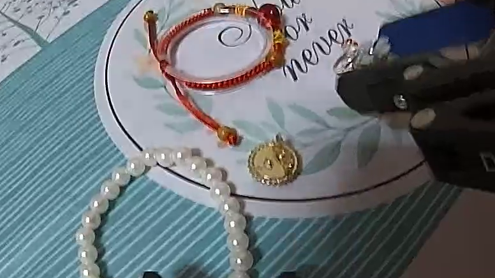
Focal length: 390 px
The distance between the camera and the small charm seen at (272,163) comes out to 15.2 cm.
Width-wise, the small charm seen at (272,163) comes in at 2.0 cm.
